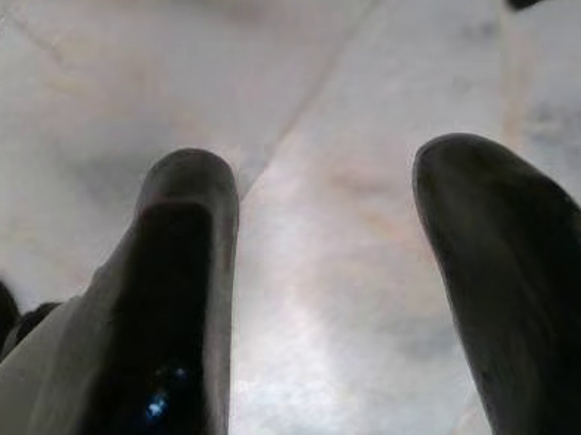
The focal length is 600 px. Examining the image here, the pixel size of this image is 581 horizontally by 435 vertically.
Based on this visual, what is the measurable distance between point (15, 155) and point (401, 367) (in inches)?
18.60

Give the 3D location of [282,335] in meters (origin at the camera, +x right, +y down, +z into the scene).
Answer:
(-0.010, 0.126, 0.654)

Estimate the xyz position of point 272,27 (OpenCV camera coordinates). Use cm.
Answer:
(-2.1, -20.7, 63.2)

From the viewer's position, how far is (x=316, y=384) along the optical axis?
661mm

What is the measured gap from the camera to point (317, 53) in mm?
640

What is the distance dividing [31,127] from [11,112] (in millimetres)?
27

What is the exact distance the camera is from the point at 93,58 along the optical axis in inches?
24.13

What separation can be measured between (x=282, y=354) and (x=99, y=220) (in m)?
0.242

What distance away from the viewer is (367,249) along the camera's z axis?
2.159ft

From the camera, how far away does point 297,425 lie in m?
0.662

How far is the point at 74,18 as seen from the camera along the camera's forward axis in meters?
0.609

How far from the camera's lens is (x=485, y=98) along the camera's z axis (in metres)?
0.666

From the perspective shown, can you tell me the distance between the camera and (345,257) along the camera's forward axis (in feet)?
2.155

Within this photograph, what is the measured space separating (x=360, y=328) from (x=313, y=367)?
6.6 centimetres

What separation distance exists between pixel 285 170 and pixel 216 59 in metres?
0.141

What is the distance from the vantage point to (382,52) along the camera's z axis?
649mm

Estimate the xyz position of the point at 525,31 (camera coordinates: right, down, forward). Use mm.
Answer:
(266, -210, 667)

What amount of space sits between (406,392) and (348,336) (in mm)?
89
